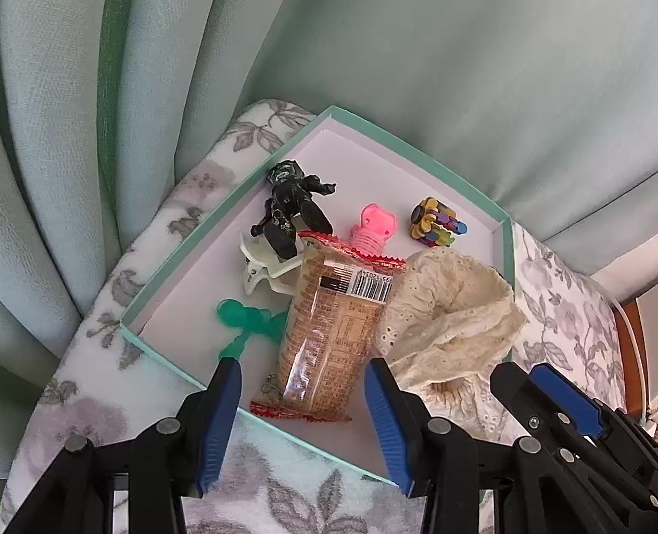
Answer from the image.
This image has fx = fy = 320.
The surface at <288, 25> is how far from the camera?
24.7 centimeters
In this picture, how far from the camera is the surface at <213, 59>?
16.5 centimeters
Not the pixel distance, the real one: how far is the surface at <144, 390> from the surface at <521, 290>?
35.0 centimeters
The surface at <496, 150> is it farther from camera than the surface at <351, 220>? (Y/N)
Y
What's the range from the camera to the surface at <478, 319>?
13.5 centimeters
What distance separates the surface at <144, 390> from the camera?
14.1 centimeters
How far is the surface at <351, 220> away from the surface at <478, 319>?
14.8 centimeters
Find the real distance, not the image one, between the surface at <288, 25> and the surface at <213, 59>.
13.7 centimeters
